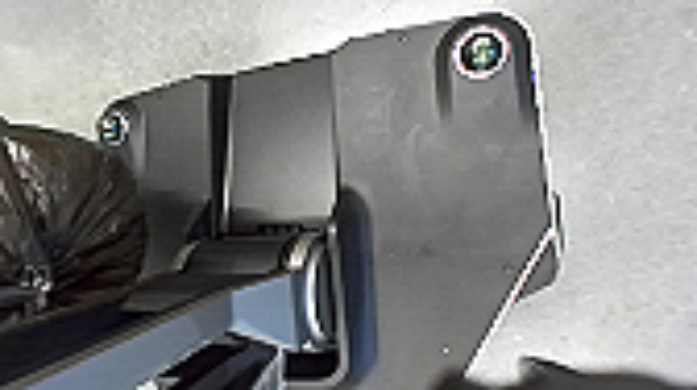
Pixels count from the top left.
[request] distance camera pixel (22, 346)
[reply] 20.1 cm from the camera.
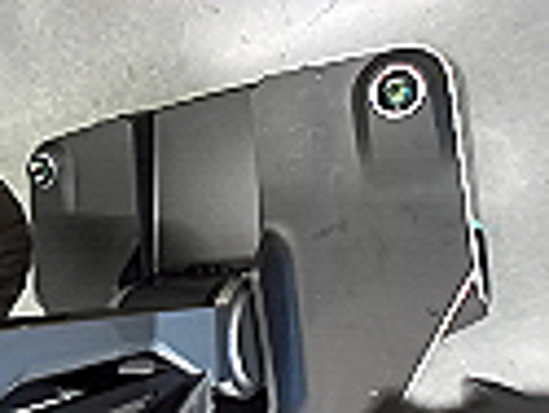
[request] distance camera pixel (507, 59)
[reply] 61.0 cm from the camera.
